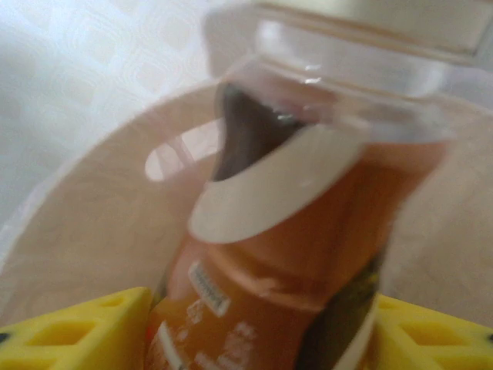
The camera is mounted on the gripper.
Q1. Which side of the fingers is the orange-labelled bottle at 286,254 on, and how far over? I need it in centimeters.
A1. 0.8 right

Q2. Based on the wrist camera, what up or down move of the end effector aligns it with the orange-labelled bottle at 286,254? I need it in centimeters.
A2. 3.4 up

